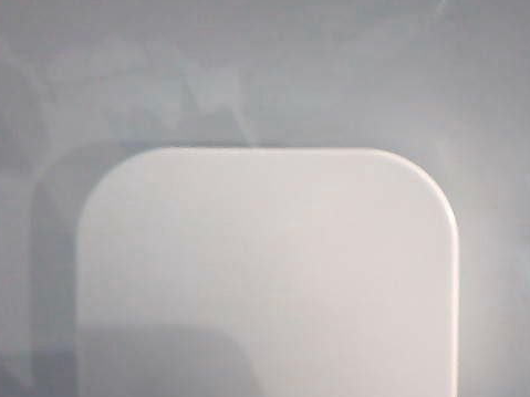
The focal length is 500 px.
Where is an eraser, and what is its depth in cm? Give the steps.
Pixel: (265, 331)
Edge pixels: (78, 333), (457, 333)
Span in the image = 457 - 78 = 379 px
Actual span ≈ 6.5 cm
Depth = focal length * actual span / span in the image = 500 * 6.5 / 379 = 8.6 cm
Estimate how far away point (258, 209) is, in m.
0.086
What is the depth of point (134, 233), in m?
0.085
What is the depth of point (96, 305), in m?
0.085
